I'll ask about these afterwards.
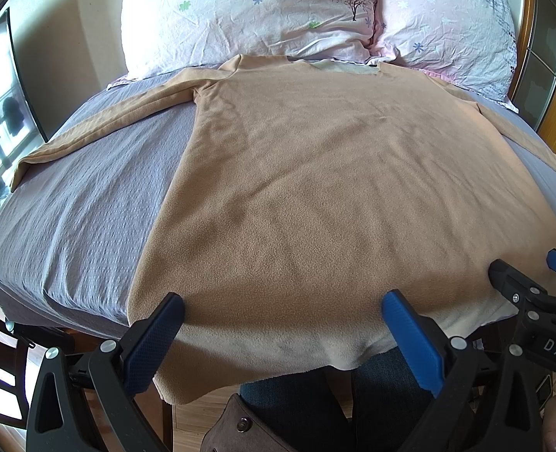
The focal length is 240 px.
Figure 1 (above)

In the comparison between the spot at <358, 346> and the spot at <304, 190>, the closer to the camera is the spot at <358, 346>.
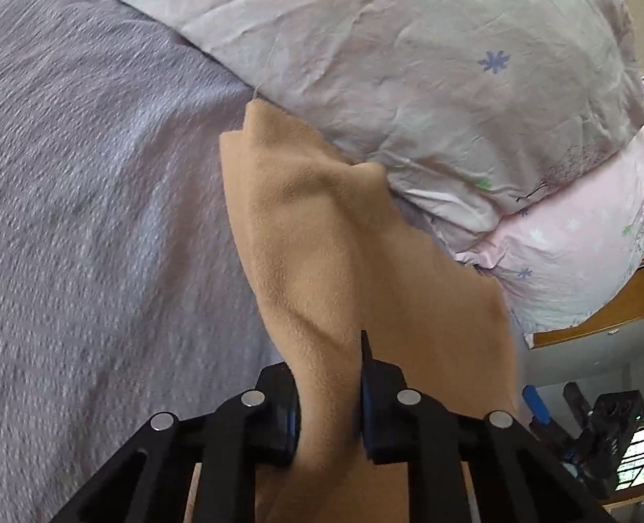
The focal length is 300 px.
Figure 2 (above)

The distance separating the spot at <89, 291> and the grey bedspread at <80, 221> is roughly 1.0 in.
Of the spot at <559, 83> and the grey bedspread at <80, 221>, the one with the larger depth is the spot at <559, 83>.
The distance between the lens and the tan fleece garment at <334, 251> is 4.6 in.
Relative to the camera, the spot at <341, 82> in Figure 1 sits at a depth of 11.3 in.
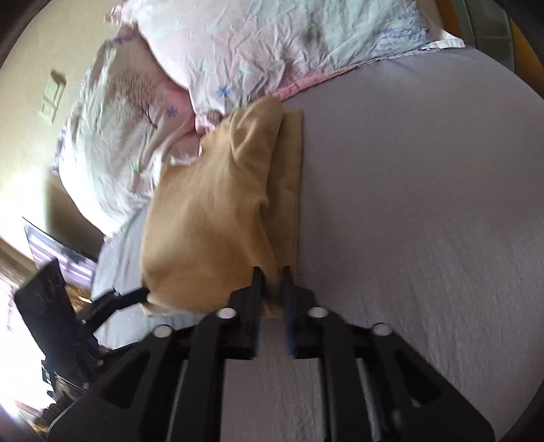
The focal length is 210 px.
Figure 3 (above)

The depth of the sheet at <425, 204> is 4.6 in.
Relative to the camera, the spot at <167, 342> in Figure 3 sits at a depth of 2.6 in.
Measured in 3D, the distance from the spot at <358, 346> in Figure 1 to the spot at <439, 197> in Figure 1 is 4.9 in.
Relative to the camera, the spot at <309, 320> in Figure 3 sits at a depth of 3.0 in.
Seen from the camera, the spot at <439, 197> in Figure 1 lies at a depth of 5.9 in.
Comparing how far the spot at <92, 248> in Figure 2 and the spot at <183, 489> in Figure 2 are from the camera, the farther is the spot at <92, 248> in Figure 2.
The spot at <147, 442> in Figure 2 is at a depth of 2.2 in.
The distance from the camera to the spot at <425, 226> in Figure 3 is 4.4 in.
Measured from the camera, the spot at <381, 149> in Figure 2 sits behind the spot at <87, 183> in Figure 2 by 4.3 in.
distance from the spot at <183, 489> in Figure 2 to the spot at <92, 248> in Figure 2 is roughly 3.3 in
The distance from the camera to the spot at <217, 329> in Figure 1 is 4.2 in.
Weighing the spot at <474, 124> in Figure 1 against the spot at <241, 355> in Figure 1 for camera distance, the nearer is the spot at <241, 355> in Figure 1.
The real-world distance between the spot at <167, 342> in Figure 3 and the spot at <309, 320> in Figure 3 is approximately 2.3 in.
